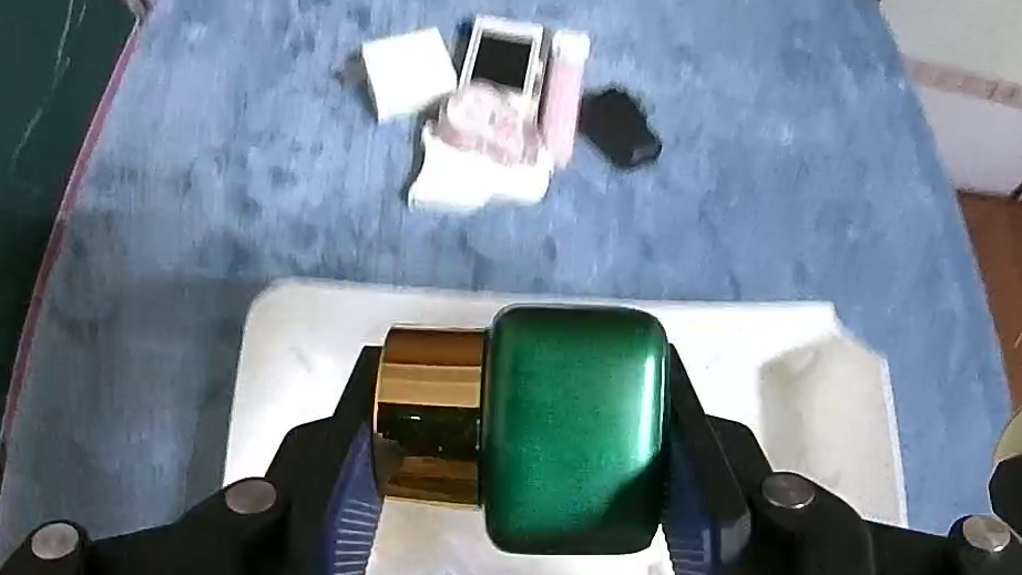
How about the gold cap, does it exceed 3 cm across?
no

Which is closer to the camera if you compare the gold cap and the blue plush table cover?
The gold cap is closer to the camera.

